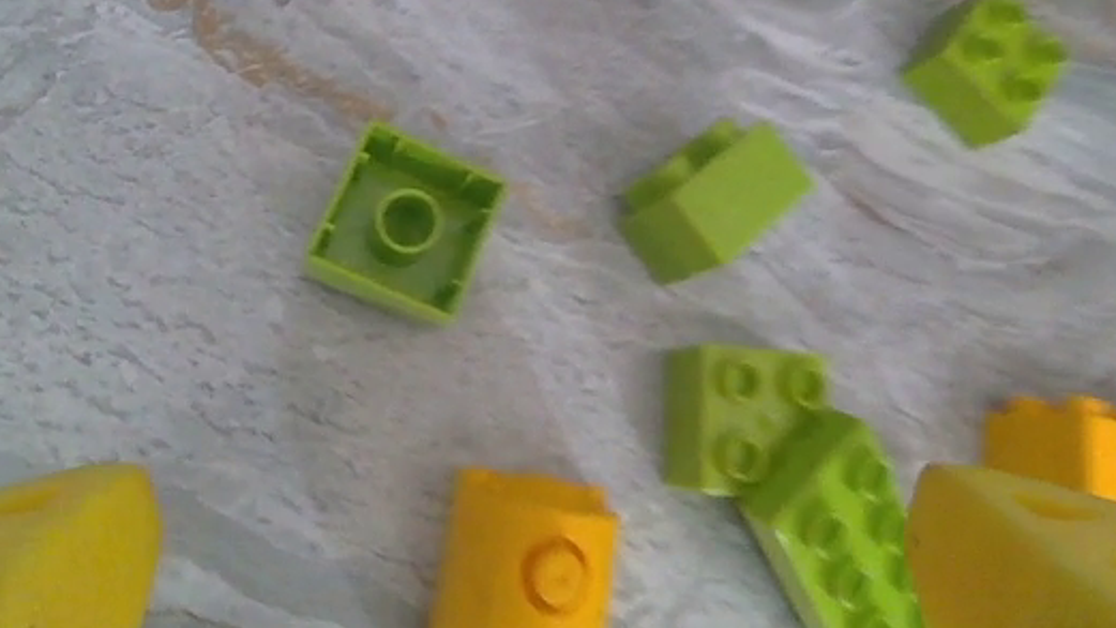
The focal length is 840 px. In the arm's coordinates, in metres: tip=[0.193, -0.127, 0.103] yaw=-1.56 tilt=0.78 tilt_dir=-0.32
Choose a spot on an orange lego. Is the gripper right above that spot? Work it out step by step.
Orange lego: pixel (521, 581)
Going straight down, the gripper lands at: (402, 478)
Offset right in the picture ≈ 0.018 m
Offset up in the picture ≈ -0.017 m
Picture right, in the arm's axes = (cos(yaw), sin(yaw)) = (cos(-1.56), sin(-1.56)) = (0.011, -1.000)
Picture up, in the arm's axes = (-sin(yaw), cos(yaw)) = (1.000, 0.011)
Move = offset right × picture right + offset up × picture up = 0.018 × (0.011, -1.000) + (-0.017) × (1.000, 0.011) = (-0.017, -0.018) m
Target = tip + move = (0.193, -0.127) + (-0.017, -0.018) = (0.176, -0.145) m
Length of the move = √((-0.017)² + (-0.018)²) = 0.025 m
Lined up (within 0.02 m)? 0.025 ≥ 0.02, so no
